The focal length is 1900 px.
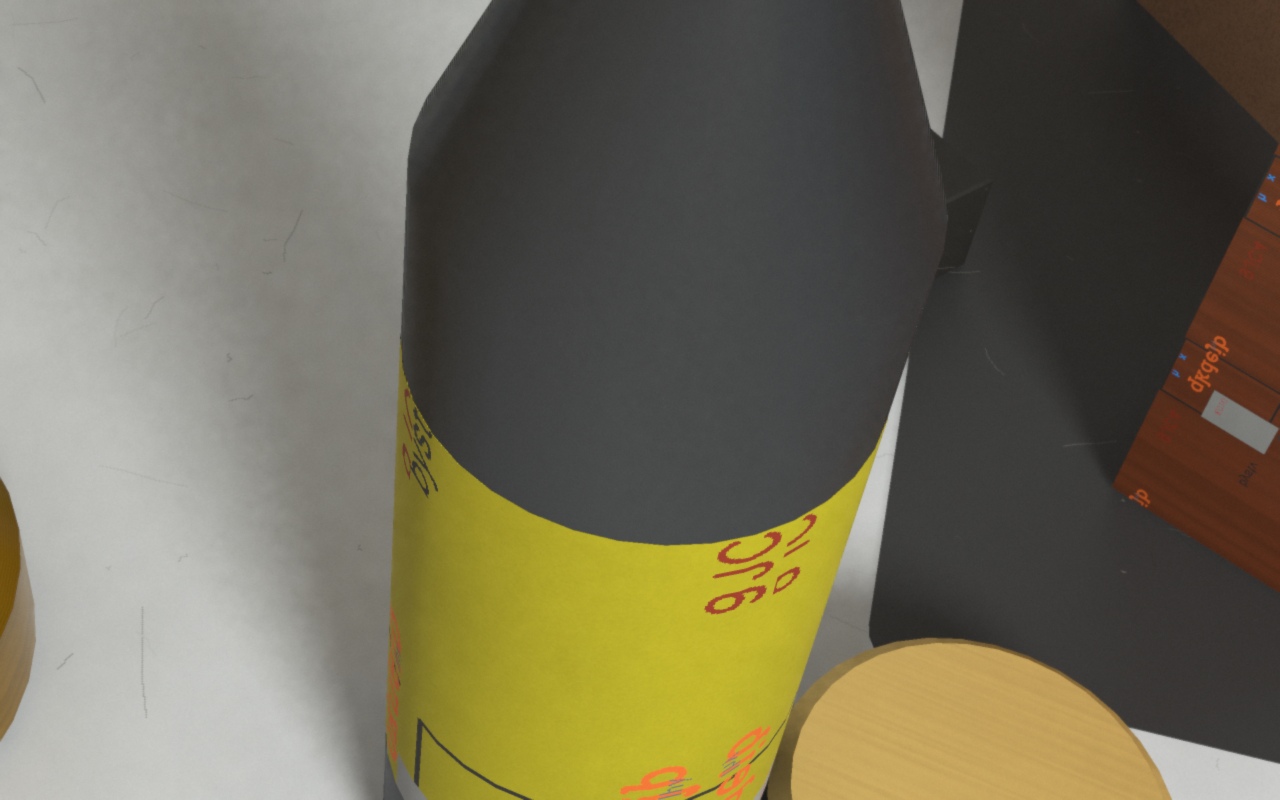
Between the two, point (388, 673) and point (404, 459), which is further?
point (388, 673)

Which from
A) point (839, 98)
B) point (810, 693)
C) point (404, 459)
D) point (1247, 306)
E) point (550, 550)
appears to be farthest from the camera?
point (1247, 306)

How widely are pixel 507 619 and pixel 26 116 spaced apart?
0.30 metres

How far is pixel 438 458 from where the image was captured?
27.7 centimetres

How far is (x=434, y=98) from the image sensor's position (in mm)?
259

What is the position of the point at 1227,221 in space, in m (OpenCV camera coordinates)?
(0.174, -0.053, 0.561)

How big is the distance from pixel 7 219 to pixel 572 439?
299mm

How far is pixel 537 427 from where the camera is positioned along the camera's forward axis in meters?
0.26

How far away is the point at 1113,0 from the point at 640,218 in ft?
1.44

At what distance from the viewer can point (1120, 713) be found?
44.0 cm

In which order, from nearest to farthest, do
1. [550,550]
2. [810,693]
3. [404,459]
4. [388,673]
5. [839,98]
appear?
[839,98], [550,550], [404,459], [388,673], [810,693]

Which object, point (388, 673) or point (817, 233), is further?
point (388, 673)

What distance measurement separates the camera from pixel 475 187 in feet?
0.80

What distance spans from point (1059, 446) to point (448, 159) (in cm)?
28.2

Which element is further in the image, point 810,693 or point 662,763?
point 810,693

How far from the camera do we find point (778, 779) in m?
0.38

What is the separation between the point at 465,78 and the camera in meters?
0.25

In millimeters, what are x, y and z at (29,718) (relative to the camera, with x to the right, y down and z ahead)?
(-130, 68, 406)

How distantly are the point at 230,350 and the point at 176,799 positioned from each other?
0.419 ft

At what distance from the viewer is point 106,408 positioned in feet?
1.52

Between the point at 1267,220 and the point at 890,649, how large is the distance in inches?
4.88

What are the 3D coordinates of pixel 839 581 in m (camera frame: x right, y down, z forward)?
(0.048, 0.044, 0.456)

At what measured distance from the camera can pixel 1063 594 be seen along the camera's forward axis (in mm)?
461
